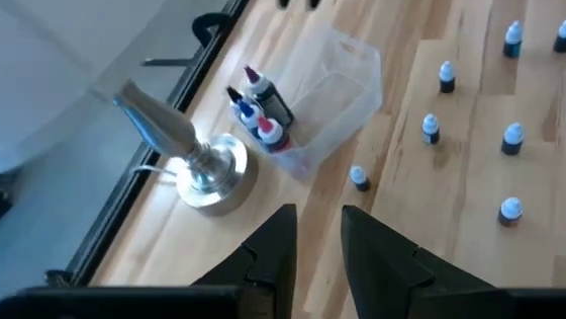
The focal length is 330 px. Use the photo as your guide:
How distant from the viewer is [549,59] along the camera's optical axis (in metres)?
0.410

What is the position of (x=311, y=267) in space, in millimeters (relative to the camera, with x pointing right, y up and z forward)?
(36, -134, 402)

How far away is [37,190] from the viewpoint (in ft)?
7.897

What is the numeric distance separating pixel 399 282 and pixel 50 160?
10.105 ft

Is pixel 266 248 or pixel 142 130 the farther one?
pixel 142 130

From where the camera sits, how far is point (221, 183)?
0.476m

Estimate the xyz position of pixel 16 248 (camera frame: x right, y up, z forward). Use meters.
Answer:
(-1.732, -0.579, 2.153)

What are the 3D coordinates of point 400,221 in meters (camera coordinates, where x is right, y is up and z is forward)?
(0.141, -0.074, 0.386)

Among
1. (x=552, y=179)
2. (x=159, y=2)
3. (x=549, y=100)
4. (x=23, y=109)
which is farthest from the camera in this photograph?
(x=549, y=100)

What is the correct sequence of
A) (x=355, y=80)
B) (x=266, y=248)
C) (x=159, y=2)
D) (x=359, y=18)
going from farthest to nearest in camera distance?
(x=359, y=18) > (x=355, y=80) > (x=159, y=2) > (x=266, y=248)

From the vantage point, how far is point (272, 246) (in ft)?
0.244

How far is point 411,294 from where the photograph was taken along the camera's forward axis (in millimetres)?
57

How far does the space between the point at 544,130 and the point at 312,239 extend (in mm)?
305

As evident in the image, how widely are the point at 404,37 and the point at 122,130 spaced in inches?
89.43

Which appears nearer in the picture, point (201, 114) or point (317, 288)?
point (317, 288)

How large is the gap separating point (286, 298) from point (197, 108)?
0.612 meters

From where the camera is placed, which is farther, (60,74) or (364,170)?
(364,170)

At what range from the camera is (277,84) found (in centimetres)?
59.4

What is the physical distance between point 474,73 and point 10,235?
2853 millimetres

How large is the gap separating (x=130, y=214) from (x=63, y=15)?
0.436 m

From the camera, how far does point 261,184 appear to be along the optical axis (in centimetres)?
49.6

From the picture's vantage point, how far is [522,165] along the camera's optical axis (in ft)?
1.185

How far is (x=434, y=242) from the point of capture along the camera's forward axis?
36.0cm
